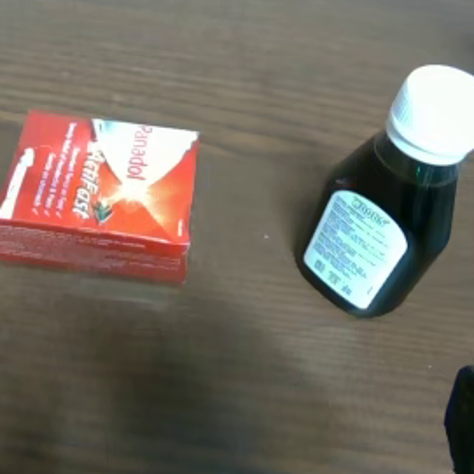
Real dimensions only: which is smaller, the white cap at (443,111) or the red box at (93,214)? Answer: The white cap.
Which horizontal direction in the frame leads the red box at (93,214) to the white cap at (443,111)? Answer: Right.
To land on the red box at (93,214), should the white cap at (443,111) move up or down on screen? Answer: Down.
